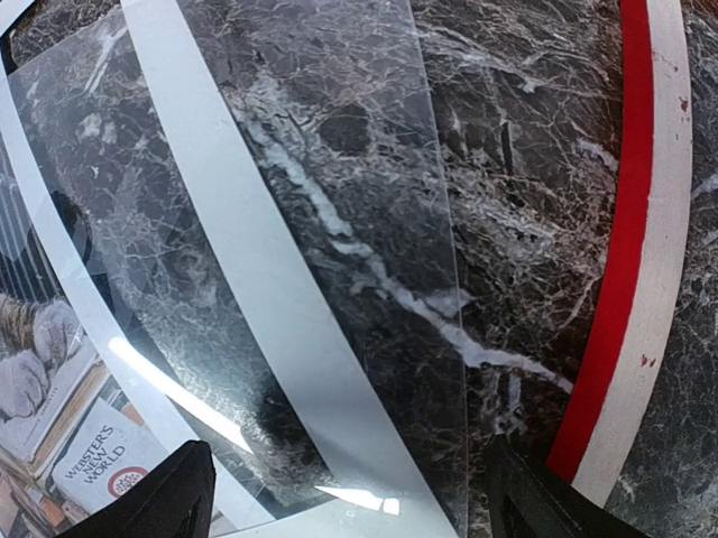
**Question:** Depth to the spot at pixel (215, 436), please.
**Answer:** Approx. 11.7 cm

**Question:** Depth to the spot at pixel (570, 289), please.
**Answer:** Approx. 10.1 cm

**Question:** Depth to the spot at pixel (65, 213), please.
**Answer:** Approx. 13.0 cm

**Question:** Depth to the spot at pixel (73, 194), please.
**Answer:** Approx. 13.0 cm

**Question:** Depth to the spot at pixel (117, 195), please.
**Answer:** Approx. 12.6 cm

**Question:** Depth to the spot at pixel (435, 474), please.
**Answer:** Approx. 10.7 cm

